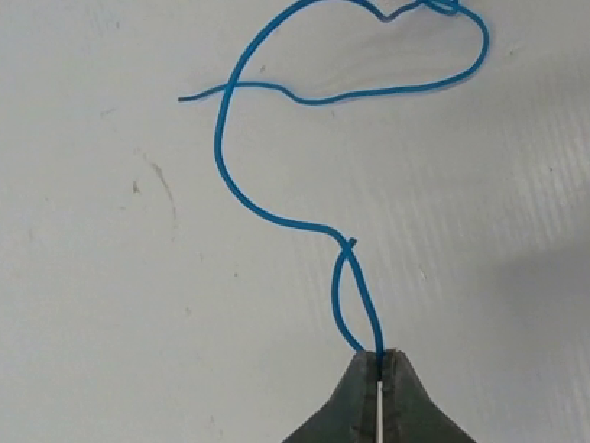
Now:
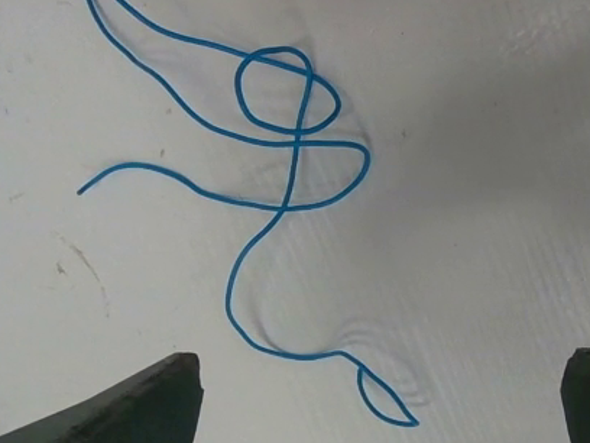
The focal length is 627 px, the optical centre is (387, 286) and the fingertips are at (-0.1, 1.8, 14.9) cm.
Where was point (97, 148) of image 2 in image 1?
[200, 64]
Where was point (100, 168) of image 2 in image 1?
[199, 83]
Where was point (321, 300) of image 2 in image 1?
[390, 210]
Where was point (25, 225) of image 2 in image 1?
[110, 142]
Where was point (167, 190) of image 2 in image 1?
[261, 105]
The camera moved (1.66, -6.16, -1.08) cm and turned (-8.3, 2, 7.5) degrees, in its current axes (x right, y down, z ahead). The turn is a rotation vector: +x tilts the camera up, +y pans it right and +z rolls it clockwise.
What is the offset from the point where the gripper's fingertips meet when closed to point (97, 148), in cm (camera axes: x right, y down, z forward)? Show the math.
Same point in image 1: (200, 64)
Lens distortion: small
Without the rotation = (200, 64) rotated by (8.3, -2, -7.5) degrees = (127, -17)
Shift in y = -17 - 148 = -165 px
Pixels from centre = -17 - 286 = -303 px
Depth = (focal length × move down - pixels from centre × move ahead) / shift = (627 × (-6.16) - (-303) × (-1.08)) / (-165) = (-3862.32 - 327.24) / (-165) = -4189.56 / (-165) = 25.4 cm
Right of the camera = (x - centre x) × depth / focal length = (97 - 387) × 25.4 / 627 = -11.7 cm
Down from the camera = (y - centre y) × depth / focal length = (148 - 286) × 25.4 / 627 = -5.6 cm
From the fingertips = (right, down, depth) - fingertips = (-11.7, -5.6, 25.4) - (-0.1, 1.8, 14.9) = (-11.6, -7.4, 10.5) cm
Between the fingers? no
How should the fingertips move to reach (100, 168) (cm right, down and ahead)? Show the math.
Same point in image 1: (199, 83)
Lens distortion: small
Without the rotation = (199, 83) rotated by (8.3, -2, -7.5) degrees = (130, 4)
Shift in y = 4 - 168 = -164 px
Pixels from centre = 4 - 286 = -282 px
Depth = (focal length × move down - pixels from centre × move ahead) / shift = (627 × (-6.16) - (-282) × (-1.08)) / (-164) = (-3862.32 - 304.56) / (-164) = -4166.88 / (-164) = 25.4 cm
Right of the camera = (x - centre x) × depth / focal length = (100 - 387) × 25.4 / 627 = -11.6 cm
Down from the camera = (y - centre y) × depth / focal length = (168 - 286) × 25.4 / 627 = -4.8 cm
From the fingertips = (right, down, depth) - fingertips = (-11.6, -4.8, 25.4) - (-0.1, 1.8, 14.9) = (-11.5, -6.6, 10.5) cm
Between the fingers? no
